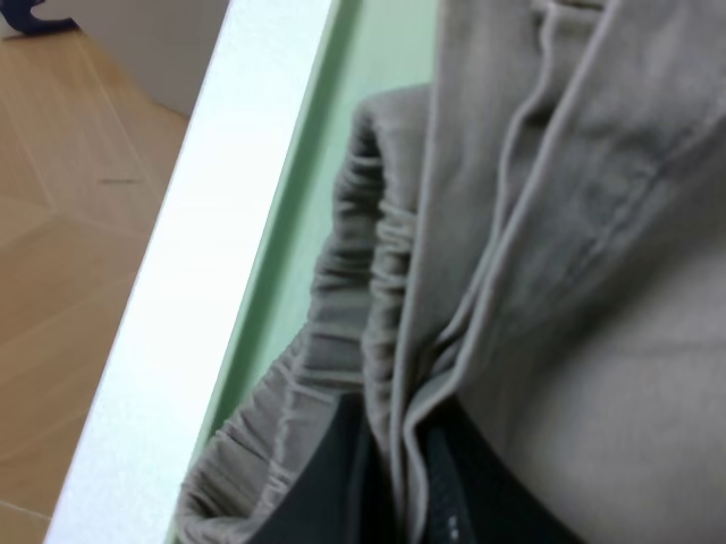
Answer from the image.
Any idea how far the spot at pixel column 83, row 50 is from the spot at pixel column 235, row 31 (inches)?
33.1
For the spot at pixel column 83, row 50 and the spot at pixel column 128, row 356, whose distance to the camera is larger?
spot at pixel column 83, row 50
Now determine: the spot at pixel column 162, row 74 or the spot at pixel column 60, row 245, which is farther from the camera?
spot at pixel column 60, row 245
